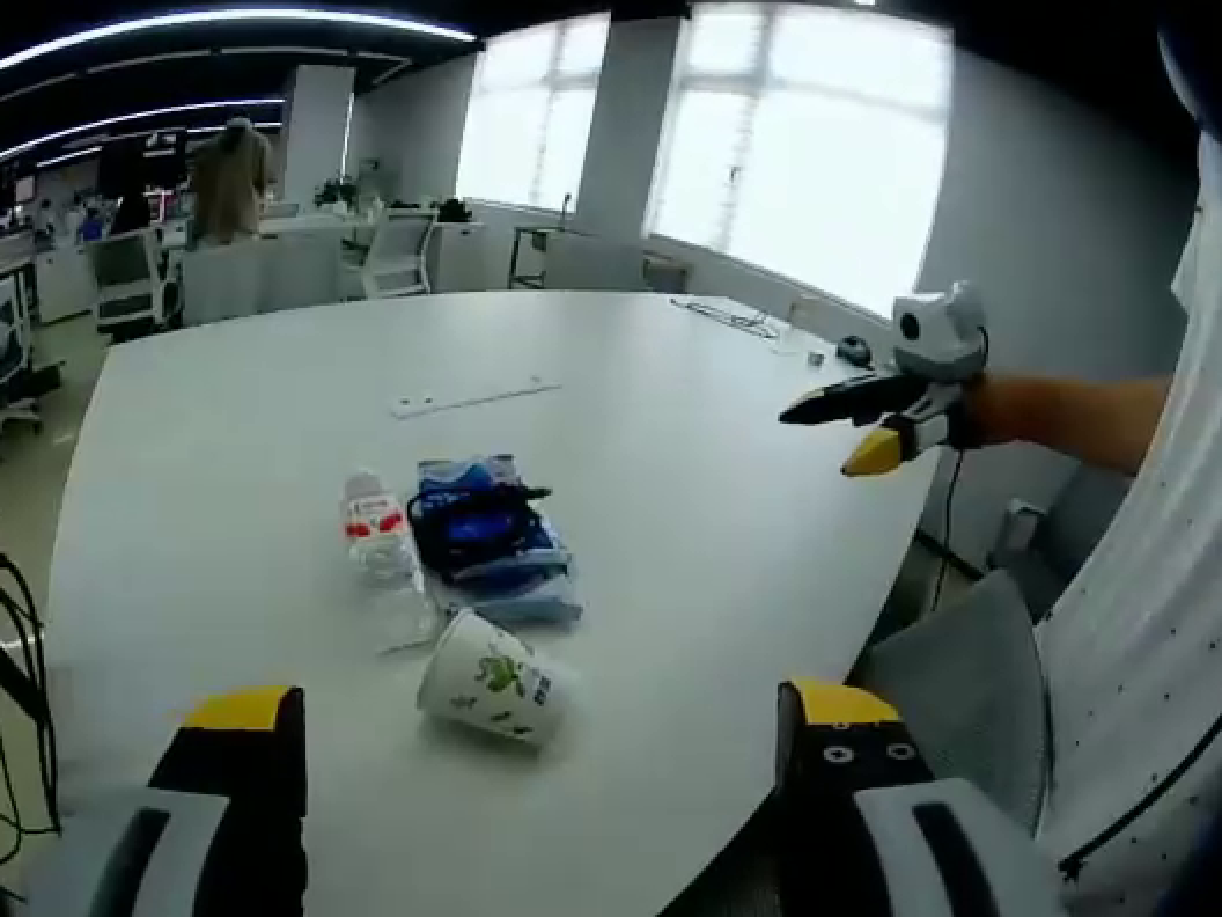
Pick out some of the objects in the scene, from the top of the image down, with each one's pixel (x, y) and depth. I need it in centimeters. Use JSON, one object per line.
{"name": "white curtain", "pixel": [531, 103], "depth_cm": 325.3}
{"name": "gray office chair", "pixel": [394, 265], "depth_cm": 250.5}
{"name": "black computer mouse", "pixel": [855, 350], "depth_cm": 150.2}
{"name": "black cable bundle", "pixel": [433, 515], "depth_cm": 42.5}
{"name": "clear plastic bottle", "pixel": [401, 612], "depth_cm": 33.6}
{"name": "white paper cup", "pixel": [477, 672], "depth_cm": 26.1}

